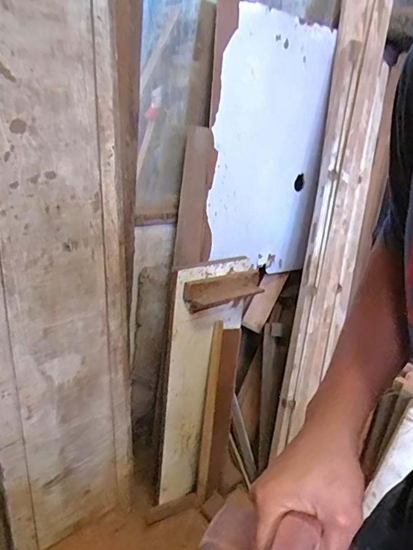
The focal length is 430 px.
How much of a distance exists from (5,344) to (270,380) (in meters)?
1.01

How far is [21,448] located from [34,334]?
1.042ft

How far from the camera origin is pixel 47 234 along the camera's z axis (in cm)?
102.0

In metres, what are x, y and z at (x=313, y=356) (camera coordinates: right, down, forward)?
(0.359, 0.274, 1.441)

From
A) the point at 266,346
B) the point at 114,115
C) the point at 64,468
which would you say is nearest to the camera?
the point at 114,115

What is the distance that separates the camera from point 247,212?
4.981ft

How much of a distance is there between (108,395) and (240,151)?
889mm

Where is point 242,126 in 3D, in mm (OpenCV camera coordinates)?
(116, -488, 1401)

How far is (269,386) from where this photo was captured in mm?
1661

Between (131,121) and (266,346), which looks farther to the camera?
(266,346)

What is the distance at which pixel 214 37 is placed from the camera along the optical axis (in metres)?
1.24

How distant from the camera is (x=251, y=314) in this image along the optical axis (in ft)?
5.54

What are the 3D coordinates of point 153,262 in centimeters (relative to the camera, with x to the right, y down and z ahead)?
(-17.6, -4.1, 143.3)

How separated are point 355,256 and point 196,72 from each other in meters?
0.82

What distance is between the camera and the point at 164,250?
1449 millimetres

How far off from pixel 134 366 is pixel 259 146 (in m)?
0.88

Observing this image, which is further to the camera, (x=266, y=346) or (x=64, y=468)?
(x=266, y=346)

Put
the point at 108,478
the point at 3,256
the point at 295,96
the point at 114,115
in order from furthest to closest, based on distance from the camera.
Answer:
1. the point at 295,96
2. the point at 108,478
3. the point at 114,115
4. the point at 3,256

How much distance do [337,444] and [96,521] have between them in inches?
49.38

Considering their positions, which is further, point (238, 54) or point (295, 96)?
point (295, 96)

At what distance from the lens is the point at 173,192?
1.41m

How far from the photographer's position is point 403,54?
1.59 m

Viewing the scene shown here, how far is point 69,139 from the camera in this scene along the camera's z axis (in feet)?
3.25
